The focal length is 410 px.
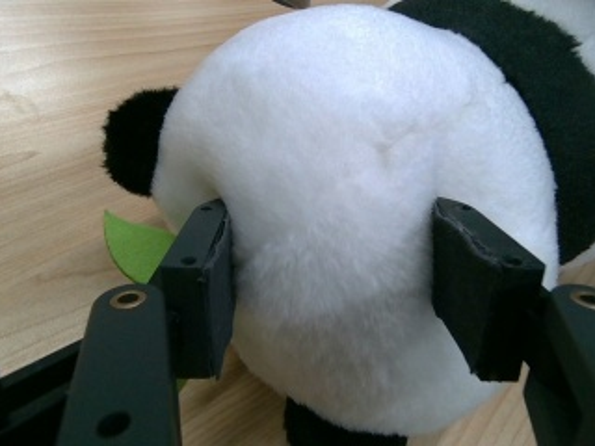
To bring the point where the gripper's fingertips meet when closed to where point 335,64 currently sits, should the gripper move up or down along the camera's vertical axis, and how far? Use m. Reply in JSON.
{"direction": "up", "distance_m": 0.043}

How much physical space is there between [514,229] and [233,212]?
0.067 metres

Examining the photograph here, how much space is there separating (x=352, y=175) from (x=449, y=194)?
0.079 feet

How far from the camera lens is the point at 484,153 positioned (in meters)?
0.096

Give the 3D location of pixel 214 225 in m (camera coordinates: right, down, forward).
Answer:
(-0.018, 0.001, 0.088)

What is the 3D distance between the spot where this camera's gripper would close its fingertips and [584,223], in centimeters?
8.3

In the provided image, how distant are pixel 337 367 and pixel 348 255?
0.027 meters

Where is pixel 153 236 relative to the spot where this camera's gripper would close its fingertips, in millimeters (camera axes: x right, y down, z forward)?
(-66, -2, 48)

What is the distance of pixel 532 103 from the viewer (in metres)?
0.118

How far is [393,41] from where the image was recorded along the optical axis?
93mm

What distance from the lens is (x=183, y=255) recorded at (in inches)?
2.97

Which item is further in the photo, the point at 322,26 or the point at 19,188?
the point at 19,188

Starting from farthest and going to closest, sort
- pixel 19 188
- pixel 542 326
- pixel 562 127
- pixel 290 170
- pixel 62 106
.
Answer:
1. pixel 62 106
2. pixel 19 188
3. pixel 562 127
4. pixel 290 170
5. pixel 542 326

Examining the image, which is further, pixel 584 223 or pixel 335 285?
pixel 584 223

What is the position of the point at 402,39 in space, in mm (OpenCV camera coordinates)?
(24, -43, 94)

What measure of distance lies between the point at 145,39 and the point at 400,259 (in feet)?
0.744

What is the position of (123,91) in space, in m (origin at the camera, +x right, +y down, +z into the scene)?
(-0.092, -0.069, 0.211)

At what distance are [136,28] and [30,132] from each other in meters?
0.109

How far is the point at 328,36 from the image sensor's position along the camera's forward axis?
9.2 centimetres

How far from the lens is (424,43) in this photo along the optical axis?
0.313 feet

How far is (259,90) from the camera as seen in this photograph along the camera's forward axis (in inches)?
3.54

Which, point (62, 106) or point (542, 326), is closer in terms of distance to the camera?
point (542, 326)

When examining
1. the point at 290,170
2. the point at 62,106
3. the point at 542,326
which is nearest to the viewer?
the point at 542,326

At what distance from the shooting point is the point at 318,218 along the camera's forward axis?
0.089 metres

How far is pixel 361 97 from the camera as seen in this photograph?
88 millimetres

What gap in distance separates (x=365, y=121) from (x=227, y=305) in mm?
50

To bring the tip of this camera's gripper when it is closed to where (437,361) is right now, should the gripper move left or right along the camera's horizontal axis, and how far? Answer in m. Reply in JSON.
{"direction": "right", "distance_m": 0.025}
